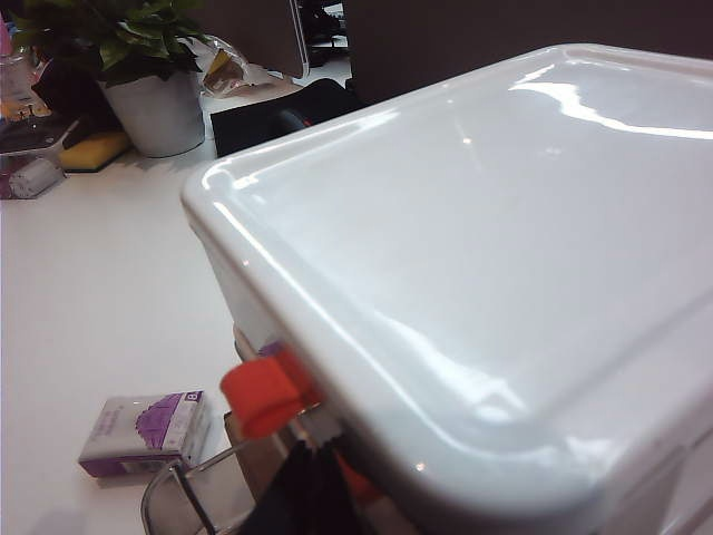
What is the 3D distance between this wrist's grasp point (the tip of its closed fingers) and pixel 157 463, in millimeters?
296

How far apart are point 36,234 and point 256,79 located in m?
0.642

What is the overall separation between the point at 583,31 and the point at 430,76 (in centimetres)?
26.1

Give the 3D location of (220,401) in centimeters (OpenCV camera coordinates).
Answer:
(-11.3, 10.8, 40.3)

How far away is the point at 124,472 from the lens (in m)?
0.350

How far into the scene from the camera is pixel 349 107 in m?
0.874

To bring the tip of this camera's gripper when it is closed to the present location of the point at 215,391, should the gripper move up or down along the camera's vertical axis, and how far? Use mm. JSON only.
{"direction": "down", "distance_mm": 65}

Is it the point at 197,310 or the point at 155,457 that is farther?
the point at 197,310

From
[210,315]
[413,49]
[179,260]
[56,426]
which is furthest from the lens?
[413,49]

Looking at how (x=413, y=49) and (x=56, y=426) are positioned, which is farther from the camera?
(x=413, y=49)

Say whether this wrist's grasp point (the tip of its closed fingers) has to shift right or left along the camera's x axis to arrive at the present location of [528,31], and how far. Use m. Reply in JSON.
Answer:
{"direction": "right", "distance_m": 0.188}

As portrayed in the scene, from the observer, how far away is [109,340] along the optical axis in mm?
486

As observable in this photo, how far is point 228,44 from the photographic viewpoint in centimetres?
128.2

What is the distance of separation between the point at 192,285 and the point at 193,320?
0.061 m

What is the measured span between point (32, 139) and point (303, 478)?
3.358 feet

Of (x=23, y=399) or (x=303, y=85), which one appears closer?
(x=23, y=399)

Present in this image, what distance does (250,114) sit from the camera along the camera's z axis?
0.932 metres

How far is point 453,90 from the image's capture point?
167mm

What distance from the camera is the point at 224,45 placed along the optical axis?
1.165 metres

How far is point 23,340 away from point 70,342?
56 mm

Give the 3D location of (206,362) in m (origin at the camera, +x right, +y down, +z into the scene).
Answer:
(-0.136, 0.085, 0.444)

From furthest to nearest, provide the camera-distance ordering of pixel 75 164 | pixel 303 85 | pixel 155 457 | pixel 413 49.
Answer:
pixel 303 85 > pixel 75 164 > pixel 413 49 > pixel 155 457

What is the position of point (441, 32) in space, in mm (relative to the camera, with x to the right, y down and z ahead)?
(104, -306, 669)

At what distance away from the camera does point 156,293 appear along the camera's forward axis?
54.0 centimetres

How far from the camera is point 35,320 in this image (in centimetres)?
52.9

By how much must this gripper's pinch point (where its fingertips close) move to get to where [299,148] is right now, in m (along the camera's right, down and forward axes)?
(-0.009, -0.070, 0.046)

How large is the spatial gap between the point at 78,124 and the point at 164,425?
2.562 ft
